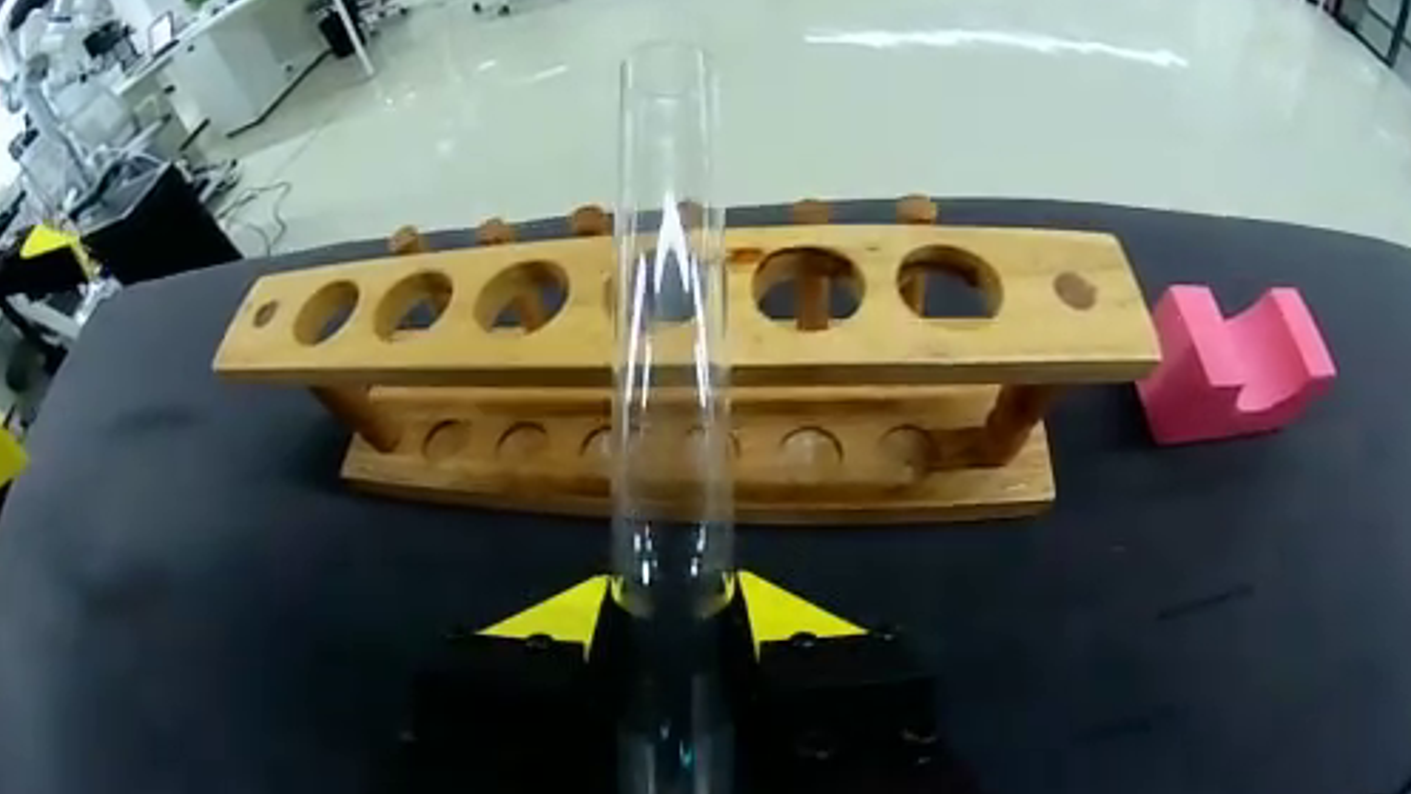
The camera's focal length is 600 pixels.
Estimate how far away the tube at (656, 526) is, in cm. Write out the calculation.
Actual size ≈ 1.9 cm
Edges: (613, 526), (729, 526)
Size in pixels = 729 - 613 = 116 px
Depth = focal length * actual size / size in pixels = 600 * 1.9 / 116 = 9.8 cm
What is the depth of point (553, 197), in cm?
164.2
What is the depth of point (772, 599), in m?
0.095
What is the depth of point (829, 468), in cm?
17.0
